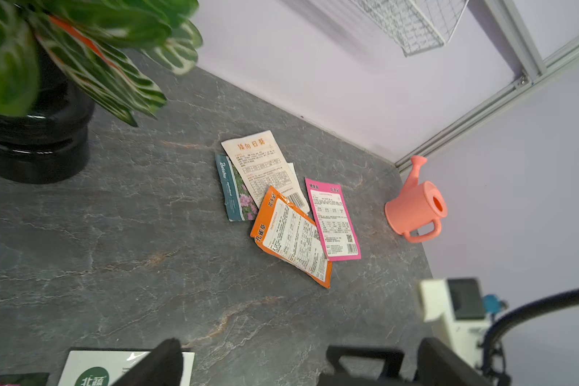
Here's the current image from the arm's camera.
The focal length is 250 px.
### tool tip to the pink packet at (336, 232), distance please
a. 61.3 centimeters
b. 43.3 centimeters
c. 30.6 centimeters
b

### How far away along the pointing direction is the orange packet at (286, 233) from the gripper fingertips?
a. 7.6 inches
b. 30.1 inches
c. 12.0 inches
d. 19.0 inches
c

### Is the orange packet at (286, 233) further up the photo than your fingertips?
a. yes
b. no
a

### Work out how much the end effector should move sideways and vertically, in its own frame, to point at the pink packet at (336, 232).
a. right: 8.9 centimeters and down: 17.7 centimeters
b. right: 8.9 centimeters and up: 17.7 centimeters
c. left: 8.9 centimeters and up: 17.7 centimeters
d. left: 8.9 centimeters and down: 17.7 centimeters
a

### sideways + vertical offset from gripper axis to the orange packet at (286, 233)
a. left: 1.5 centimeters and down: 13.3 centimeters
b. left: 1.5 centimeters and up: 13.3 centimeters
a

